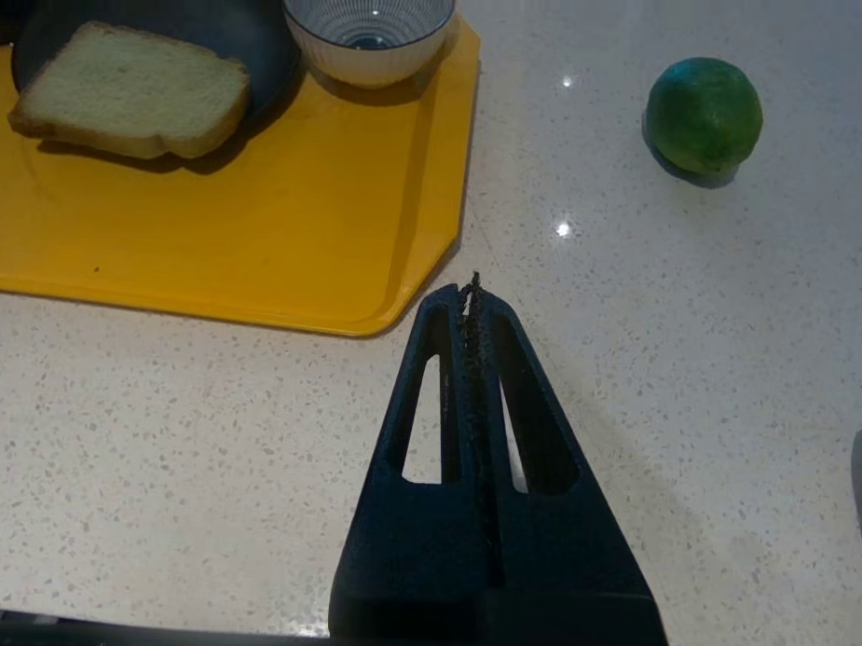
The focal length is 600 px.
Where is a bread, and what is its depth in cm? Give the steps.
Pixel: (135, 94)
Opposite edges: (37, 74), (243, 114)
Size in the image = √((243 - 37)² + (114 - 74)²) = 210 px
Physical size ≈ 13.3 cm
Distance = focal length · physical size / size in the image = 600 · 13.3 / 210 = 38.0 cm
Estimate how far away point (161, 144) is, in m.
0.37
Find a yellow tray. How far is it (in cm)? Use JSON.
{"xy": [293, 239], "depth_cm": 37.0}
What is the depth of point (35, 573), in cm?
29.3
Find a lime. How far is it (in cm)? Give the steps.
Pixel: (703, 103)
Opposite edges: (704, 58), (704, 173)
Size in the image = 173 - 58 = 115 px
Physical size ≈ 7.0 cm
Distance = focal length · physical size / size in the image = 600 · 7.0 / 115 = 36.5 cm
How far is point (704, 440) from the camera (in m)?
0.32
